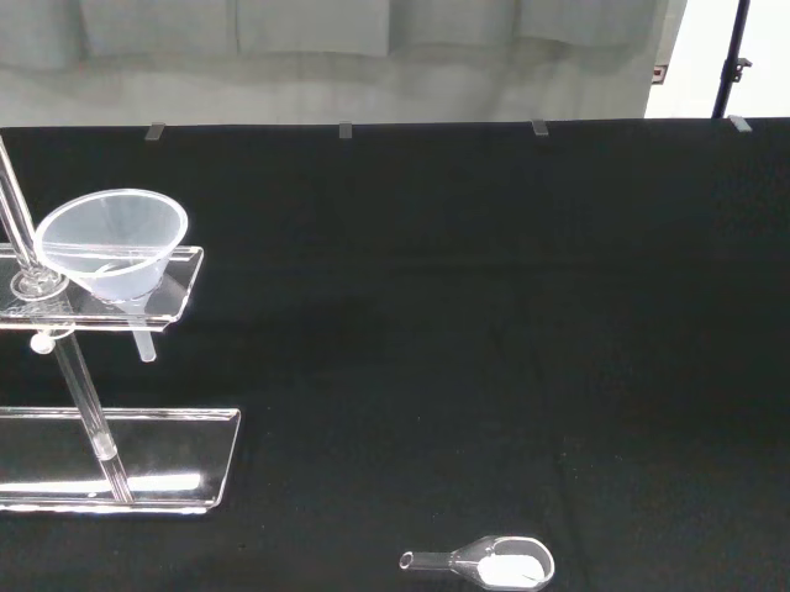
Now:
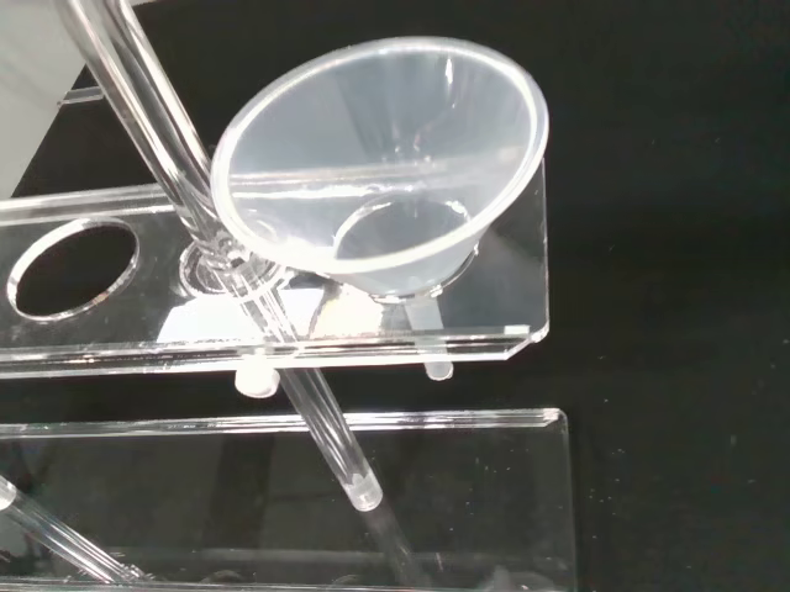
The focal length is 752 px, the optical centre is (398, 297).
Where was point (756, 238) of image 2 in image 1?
[376, 327]
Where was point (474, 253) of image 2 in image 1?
[159, 285]
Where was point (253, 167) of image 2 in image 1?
[57, 239]
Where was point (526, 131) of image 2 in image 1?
[178, 229]
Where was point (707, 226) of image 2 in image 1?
[352, 318]
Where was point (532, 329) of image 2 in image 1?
[172, 316]
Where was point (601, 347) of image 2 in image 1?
[274, 379]
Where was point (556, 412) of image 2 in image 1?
[236, 411]
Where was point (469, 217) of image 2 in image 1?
[160, 272]
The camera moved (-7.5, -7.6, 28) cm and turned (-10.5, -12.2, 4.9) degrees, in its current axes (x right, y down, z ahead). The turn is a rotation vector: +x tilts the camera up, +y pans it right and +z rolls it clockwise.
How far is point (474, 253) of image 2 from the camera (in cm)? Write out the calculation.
Match in image 1: (159, 285)
Lens distortion: small
Corrected for the turn = (159, 285) rotated by (10.5, 12.2, -4.9) degrees = (318, 162)
Parallax in x = 318 − 474 = -156 px
Pixels from centre = 318 − 398 = -80 px
Depth = (focal length × move right − pixels from centre × move ahead) / parallax = (752 × (-7.5) − (-80) × 28) / (-156) = (-5640 − (-2240)) / (-156) = -3400 / (-156) = 21.8 cm
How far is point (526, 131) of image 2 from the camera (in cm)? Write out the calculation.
Match in image 1: (178, 229)
Lens distortion: small
Corrected for the turn = (178, 229) rotated by (10.5, 12.2, -4.9) degrees = (329, 104)
Parallax in x = 329 − 526 = -197 px
Pixels from centre = 329 − 398 = -69 px
Depth = (focal length × move right − pixels from centre × move ahead) / parallax = (752 × (-7.5) − (-69) × 28) / (-197) = (-5640 − (-1932)) / (-197) = -3708 / (-197) = 18.8 cm
